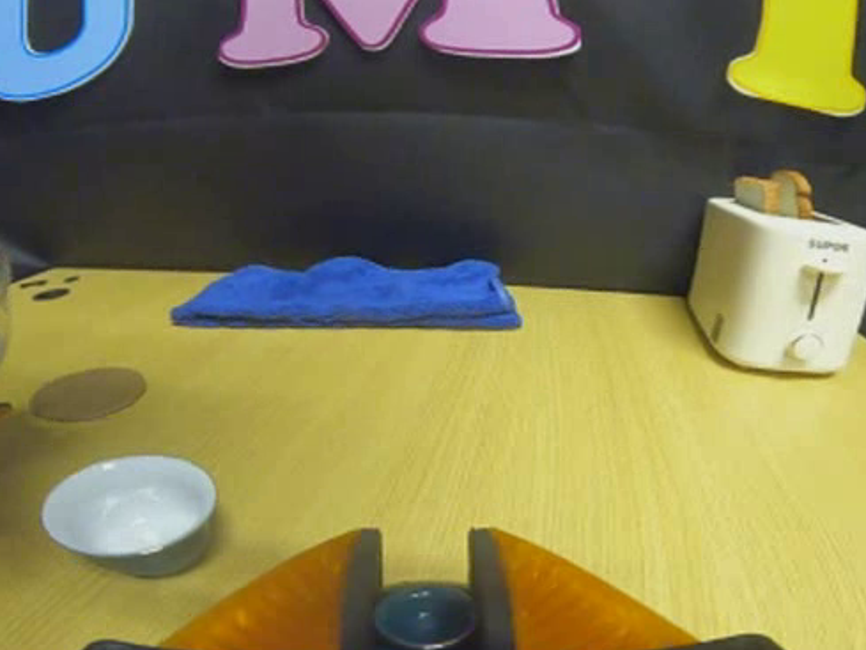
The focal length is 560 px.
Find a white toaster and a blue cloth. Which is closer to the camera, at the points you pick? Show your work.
White toaster: pixel (783, 268), depth: about 37.9 cm
Blue cloth: pixel (342, 294), depth: about 58.3 cm
Compare the depths: 37.9 < 58.3
Closer: white toaster
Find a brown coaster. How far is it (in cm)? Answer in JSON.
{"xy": [100, 392], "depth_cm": 41.5}
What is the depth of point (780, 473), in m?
0.30
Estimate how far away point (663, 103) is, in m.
0.50
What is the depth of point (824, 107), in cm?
45.2
